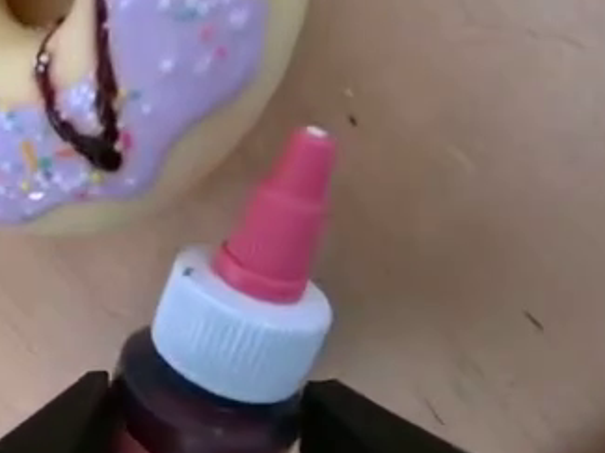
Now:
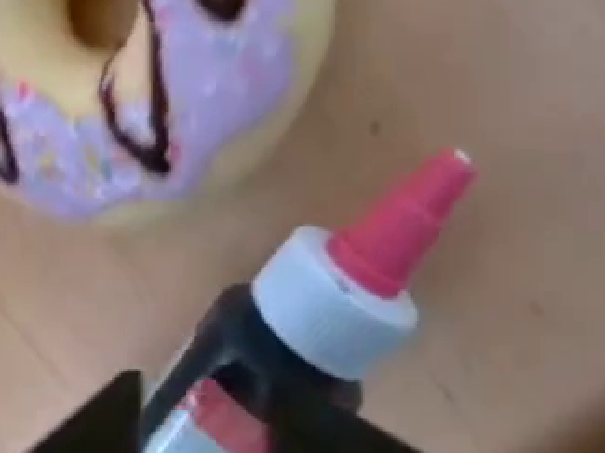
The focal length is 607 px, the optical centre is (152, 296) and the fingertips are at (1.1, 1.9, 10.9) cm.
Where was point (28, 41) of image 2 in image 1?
out of view
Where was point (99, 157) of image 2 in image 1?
[37, 151]
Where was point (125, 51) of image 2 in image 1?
[66, 25]
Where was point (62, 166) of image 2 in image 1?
out of view
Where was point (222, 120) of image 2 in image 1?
[182, 102]
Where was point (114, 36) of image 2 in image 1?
[53, 13]
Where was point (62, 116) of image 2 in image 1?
out of view
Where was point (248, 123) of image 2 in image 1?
[213, 107]
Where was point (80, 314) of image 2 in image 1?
[25, 333]
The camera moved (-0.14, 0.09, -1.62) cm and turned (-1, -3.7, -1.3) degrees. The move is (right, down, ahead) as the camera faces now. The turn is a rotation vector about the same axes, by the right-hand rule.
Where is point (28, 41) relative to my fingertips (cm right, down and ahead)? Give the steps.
Same point in image 1: out of view, so can't triangulate
Estimated depth ≈ 10.5 cm
Right of the camera = (x − centre x) × depth / focal length = (28 − 152) × 10.5 / 607 = -2.1 cm
Down from the camera = (y − centre y) × depth / focal length = (41 − 296) × 10.5 / 607 = -4.4 cm
From the fingertips = (right, down, depth) − fingertips = (-2.1, -4.4, 10.5) − (1.1, 1.9, 10.9) = (-3.2, -6.3, -0.4) cm
Between the fingers? no
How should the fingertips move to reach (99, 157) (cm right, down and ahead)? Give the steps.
Same point in image 1: (37, 151)
Lens distortion: small
Corrected for the turn = (37, 151) rotated by (1, 3.7, 1.3) degrees = (80, 139)
Shift in x = 80 − 99 = -19 px
Pixels from centre = 80 − 152 = -72 px
Depth = (focal length × move right − pixels from centre × move ahead) / shift = (607 × (-0.14) − (-72) × (-1.62)) / (-19) = (-84.98 − 116.64) / (-19) = -201.62 / (-19) = 10.6 cm
Right of the camera = (x − centre x) × depth / focal length = (99 − 152) × 10.6 / 607 = -0.9 cm
Down from the camera = (y − centre y) × depth / focal length = (157 − 296) × 10.6 / 607 = -2.4 cm
From the fingertips = (right, down, depth) − fingertips = (-0.9, -2.4, 10.6) − (1.1, 1.9, 10.9) = (-2.0, -4.3, -0.3) cm
Between the fingers? no
